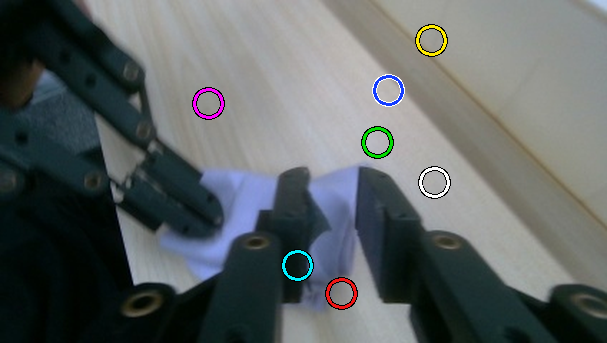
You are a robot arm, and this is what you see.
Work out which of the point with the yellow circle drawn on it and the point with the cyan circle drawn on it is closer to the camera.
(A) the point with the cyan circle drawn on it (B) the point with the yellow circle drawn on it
A
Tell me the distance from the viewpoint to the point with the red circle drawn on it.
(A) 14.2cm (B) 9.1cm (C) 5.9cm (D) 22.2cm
A
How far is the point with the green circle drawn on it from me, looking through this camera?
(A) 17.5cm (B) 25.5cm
A
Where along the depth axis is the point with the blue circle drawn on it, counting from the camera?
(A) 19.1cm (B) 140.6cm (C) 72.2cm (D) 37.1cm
A
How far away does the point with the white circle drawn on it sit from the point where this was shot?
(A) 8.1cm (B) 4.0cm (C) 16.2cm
C
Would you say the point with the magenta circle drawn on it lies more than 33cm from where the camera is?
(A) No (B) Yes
A
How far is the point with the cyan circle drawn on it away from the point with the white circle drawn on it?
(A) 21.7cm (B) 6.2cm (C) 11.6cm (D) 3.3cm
C
